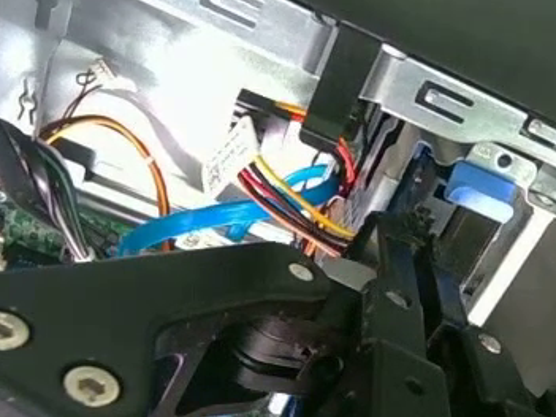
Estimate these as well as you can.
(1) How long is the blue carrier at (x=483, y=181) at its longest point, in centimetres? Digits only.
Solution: 1.7
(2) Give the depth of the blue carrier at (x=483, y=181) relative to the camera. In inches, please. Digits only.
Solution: 5.9
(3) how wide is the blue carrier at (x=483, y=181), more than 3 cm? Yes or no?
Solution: no
